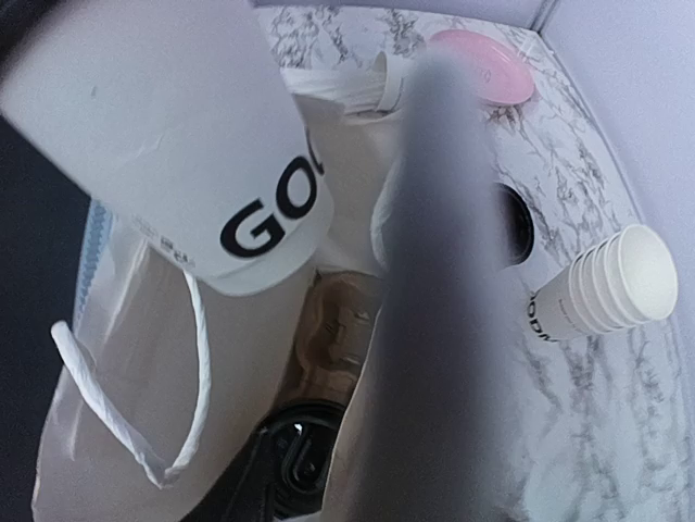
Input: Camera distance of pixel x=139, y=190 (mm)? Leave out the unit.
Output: 83
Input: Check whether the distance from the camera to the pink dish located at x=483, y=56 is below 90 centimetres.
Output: Yep
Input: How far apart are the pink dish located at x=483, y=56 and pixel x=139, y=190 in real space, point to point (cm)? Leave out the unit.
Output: 69.3
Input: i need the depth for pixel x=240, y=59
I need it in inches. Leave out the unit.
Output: 3.1
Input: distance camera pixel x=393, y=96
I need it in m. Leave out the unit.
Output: 0.455
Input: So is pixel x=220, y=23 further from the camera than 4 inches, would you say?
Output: Nope
